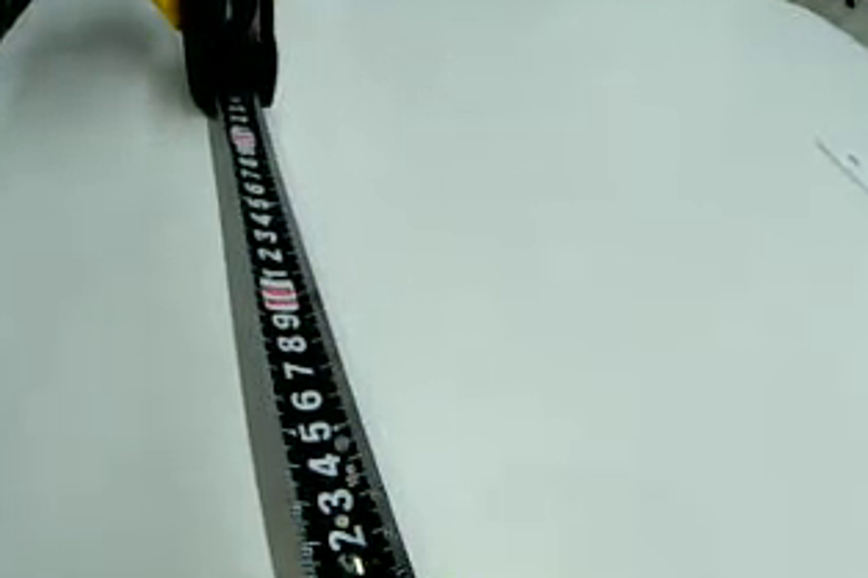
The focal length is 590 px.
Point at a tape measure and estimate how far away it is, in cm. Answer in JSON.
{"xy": [357, 573], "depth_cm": 11.8}
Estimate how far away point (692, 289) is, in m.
0.202
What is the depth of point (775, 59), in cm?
42.8
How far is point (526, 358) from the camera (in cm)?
17.8
